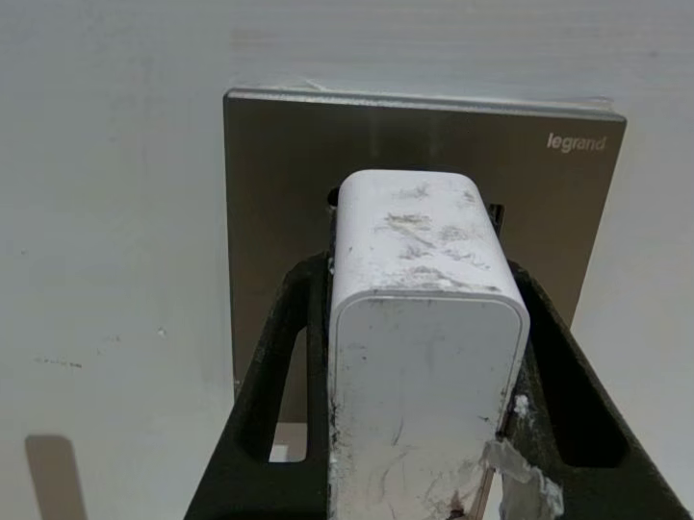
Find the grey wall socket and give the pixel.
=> [275, 170]
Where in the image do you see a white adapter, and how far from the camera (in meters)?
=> [424, 351], 0.10 meters
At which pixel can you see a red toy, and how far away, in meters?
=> I'd need a view that shows the red toy, and this one doesn't.
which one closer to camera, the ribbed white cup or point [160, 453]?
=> I can't answer that: there isn't a ribbed white cup in the photo.
